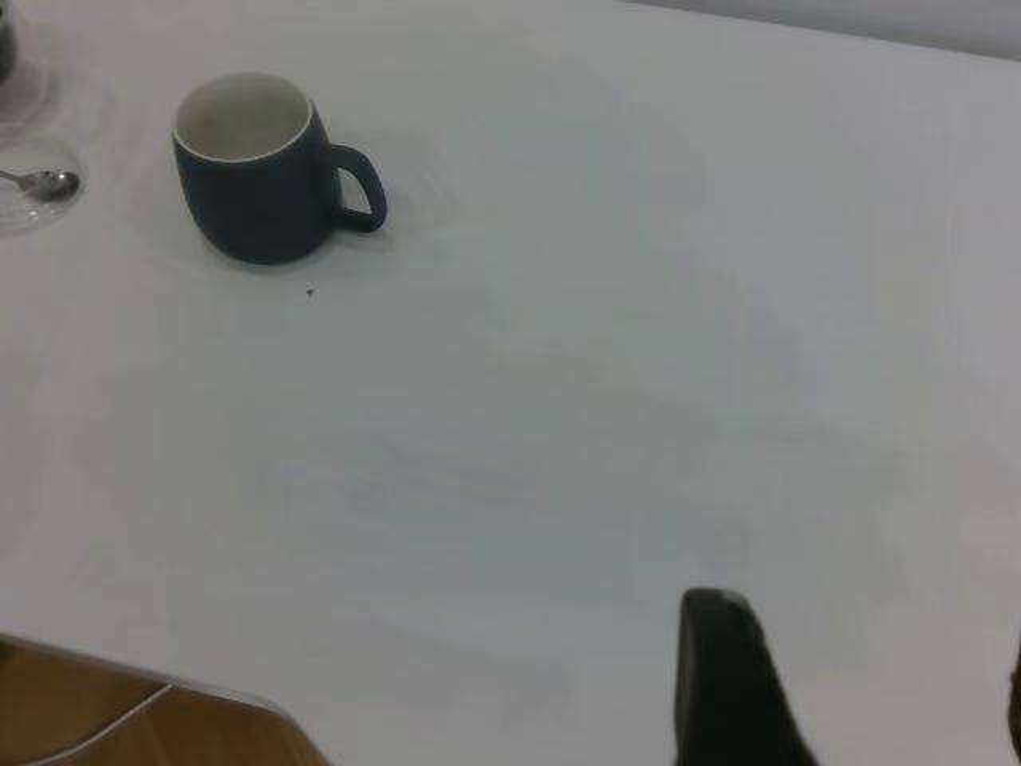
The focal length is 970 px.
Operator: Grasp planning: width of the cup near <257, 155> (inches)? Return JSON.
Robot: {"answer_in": 4}
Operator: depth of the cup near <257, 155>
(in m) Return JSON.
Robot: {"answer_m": 0.56}
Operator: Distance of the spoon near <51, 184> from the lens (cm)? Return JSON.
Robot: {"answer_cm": 64}
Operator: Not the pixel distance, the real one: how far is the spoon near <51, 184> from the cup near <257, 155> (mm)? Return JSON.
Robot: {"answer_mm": 175}
